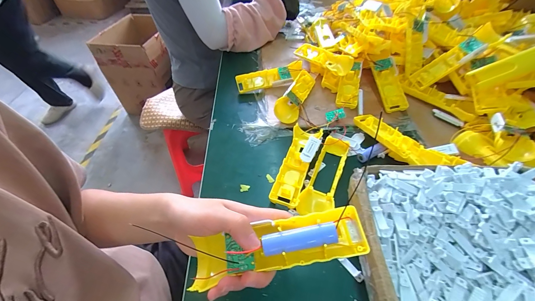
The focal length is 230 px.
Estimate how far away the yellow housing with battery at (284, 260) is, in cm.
21.7
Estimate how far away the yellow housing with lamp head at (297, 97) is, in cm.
49.4
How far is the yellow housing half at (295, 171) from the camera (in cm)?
39.4
